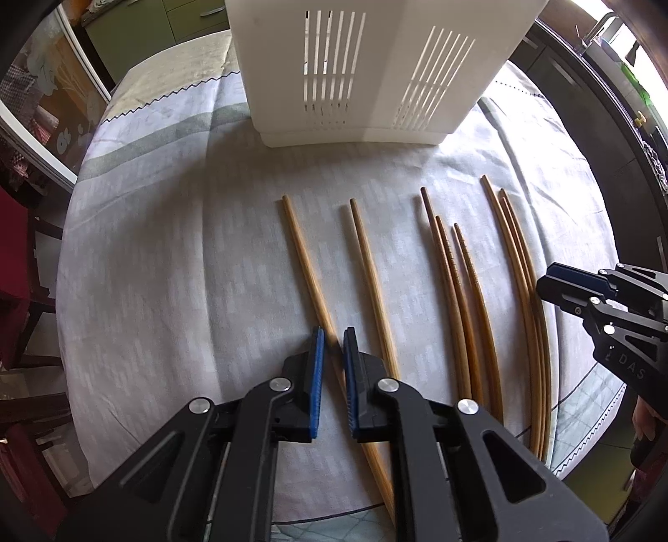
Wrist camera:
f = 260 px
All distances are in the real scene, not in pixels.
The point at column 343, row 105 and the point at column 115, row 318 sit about 19 cm from each other.
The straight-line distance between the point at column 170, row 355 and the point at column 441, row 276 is 16 cm.
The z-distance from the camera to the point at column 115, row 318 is 12 cm.
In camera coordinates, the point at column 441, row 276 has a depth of 14 cm.
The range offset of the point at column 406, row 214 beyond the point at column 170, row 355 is 3 cm.
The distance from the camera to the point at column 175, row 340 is 12 cm.
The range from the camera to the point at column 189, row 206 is 14 cm.
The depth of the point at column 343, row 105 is 12 cm.
